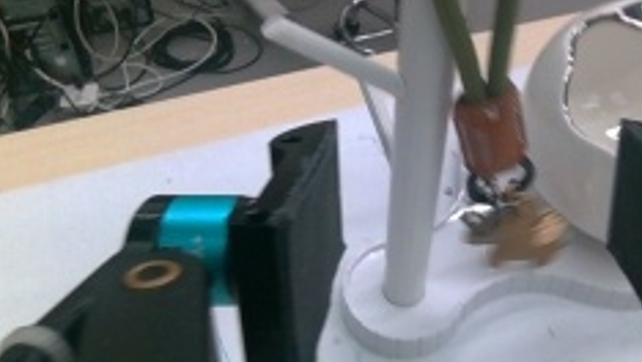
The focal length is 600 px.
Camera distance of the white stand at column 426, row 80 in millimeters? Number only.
190

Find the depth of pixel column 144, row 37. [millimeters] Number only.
1584

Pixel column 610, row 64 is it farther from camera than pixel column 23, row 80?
No

